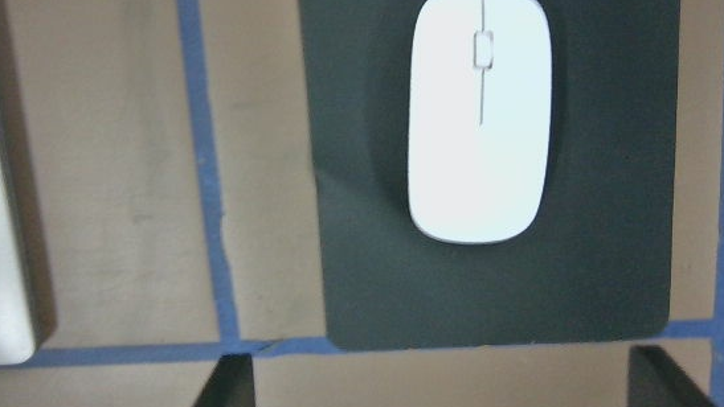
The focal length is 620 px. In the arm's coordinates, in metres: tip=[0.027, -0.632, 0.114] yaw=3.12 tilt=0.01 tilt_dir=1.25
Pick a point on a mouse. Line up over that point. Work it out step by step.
Mouse: pixel (478, 131)
Where the gripper would land: (419, 235)
Offset right in the picture: about 0.024 m
Offset up in the picture: about 0.050 m
Picture right, in the arm's axes = (cos(yaw), sin(yaw)) = (cos(3.12), sin(3.12)) = (-1.000, 0.022)
Picture up, in the arm's axes = (-sin(yaw), cos(yaw)) = (-0.022, -1.000)
Move = offset right * picture right + offset up * picture up = 0.024 * (-1.000, 0.022) + 0.050 * (-0.022, -1.000) = (-0.025, -0.049) m
Goal = tip + move = (0.027, -0.632) + (-0.025, -0.049) = (0.002, -0.681) m
Length of the move = sqrt((-0.025)^2 + (-0.049)^2) = 0.055 m
Lined up before moving (within 0.02 m)? 0.055 >= 0.02, so no
